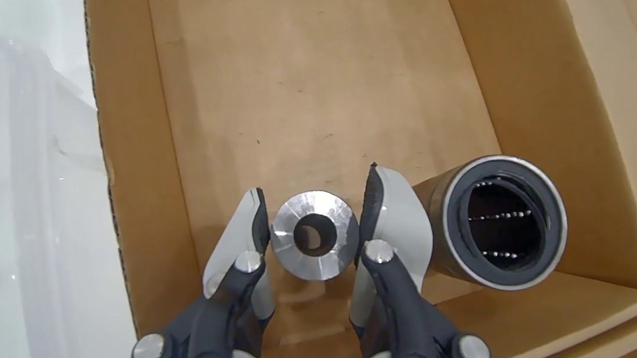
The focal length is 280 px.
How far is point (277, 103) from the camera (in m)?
0.175
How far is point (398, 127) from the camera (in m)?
0.178
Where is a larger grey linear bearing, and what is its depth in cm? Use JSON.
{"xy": [507, 226], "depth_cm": 11.5}
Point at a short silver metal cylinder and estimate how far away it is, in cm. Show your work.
Pixel: (334, 255)
Endpoints: (315, 190), (315, 280)
Apparent span = 280 - 190 = 90 px
Actual span ≈ 3.6 cm
Depth = focal length * actual span / apparent span = 280 * 3.6 / 90 = 11.2 cm
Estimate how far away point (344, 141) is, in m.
0.175
